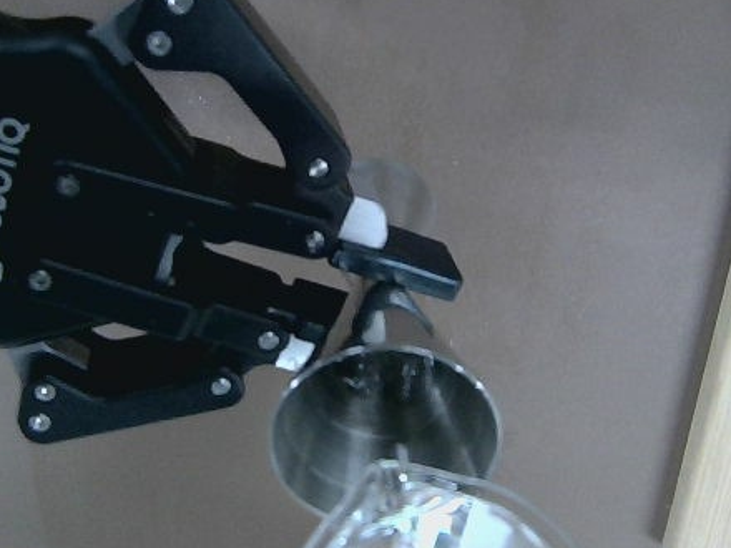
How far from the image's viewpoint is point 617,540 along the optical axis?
388mm

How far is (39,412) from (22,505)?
0.262 meters

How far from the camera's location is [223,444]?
39.6cm

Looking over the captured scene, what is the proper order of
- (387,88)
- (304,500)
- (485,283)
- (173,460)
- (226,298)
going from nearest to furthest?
1. (304,500)
2. (226,298)
3. (387,88)
4. (485,283)
5. (173,460)

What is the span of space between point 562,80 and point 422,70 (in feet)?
0.191

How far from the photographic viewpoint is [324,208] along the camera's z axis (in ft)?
0.608

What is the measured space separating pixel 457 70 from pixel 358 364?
7.06 inches

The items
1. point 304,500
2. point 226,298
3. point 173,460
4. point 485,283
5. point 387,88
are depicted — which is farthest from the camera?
point 173,460

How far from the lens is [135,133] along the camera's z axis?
16.5 centimetres

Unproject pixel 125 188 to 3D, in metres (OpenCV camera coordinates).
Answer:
(-0.053, -0.019, 0.170)

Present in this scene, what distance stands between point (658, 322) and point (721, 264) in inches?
1.46

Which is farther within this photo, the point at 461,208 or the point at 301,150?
the point at 461,208

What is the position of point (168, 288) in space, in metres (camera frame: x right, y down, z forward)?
(-0.048, 0.003, 0.186)

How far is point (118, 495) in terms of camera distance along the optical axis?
1.358 ft

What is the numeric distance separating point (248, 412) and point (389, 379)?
0.219 metres

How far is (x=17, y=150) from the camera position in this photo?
163 millimetres

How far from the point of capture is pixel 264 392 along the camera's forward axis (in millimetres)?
384

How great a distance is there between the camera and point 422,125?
0.331m

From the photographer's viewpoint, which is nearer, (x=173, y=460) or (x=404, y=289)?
(x=404, y=289)

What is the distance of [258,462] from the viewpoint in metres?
0.397

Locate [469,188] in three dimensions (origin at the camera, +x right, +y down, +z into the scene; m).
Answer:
(0.046, -0.038, 0.338)

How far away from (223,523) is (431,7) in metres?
0.281

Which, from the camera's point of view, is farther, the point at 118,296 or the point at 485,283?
the point at 485,283
